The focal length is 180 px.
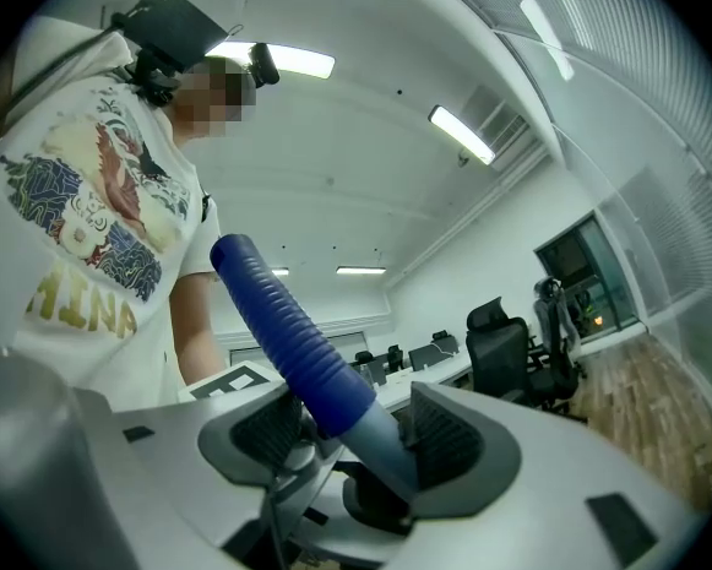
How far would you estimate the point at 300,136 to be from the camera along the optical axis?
1.940m

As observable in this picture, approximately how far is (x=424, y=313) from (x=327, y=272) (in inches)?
107.36

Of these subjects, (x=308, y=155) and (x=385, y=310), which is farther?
(x=385, y=310)

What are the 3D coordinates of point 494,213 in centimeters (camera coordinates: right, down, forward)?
(254.3, -133.1, 285.2)

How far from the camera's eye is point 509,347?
2.810 feet

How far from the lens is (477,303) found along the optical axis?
327.9cm

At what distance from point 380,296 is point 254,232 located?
383.3cm

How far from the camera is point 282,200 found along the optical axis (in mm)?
2706

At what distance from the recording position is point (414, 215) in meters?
3.643

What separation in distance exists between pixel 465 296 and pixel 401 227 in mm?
2011

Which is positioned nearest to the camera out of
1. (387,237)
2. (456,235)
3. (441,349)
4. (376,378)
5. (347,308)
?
(376,378)

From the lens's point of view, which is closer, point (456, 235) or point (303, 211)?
point (303, 211)

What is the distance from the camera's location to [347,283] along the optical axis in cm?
531.3

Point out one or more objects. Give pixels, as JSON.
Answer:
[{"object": "blue ribbed grip", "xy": [292, 335]}, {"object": "shaft", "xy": [381, 443]}]

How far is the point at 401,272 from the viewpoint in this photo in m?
4.872

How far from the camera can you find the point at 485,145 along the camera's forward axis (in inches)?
65.94

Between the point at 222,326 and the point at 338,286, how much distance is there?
318.1 centimetres

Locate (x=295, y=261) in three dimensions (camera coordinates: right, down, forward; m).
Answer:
(-1.404, -0.551, 4.210)
